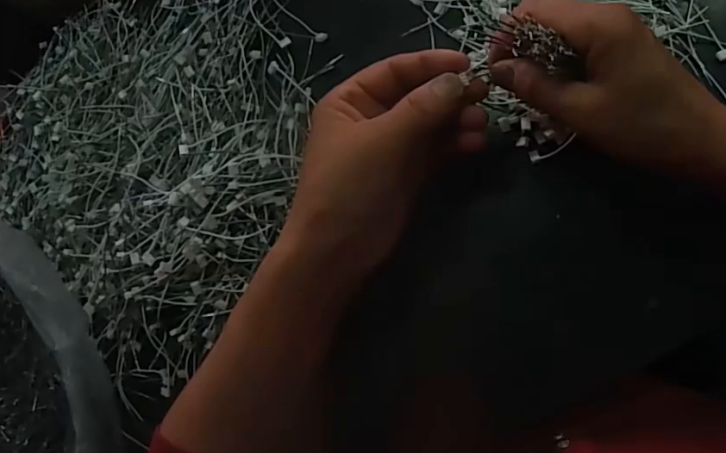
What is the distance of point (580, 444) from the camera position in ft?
0.921

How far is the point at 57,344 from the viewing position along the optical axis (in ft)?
1.155

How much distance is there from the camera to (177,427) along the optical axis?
0.956 ft

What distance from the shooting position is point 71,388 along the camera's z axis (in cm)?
34.4

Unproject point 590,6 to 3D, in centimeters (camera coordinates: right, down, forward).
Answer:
(9.9, -9.8, 20.4)

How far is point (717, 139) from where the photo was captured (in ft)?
0.642

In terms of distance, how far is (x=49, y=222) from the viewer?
0.409 m

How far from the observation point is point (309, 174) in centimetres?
26.2

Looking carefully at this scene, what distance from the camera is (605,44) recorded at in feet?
0.666

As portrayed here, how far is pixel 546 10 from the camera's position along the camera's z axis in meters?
0.218

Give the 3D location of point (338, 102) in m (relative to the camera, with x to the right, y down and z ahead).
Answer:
(-0.014, -0.066, 0.275)
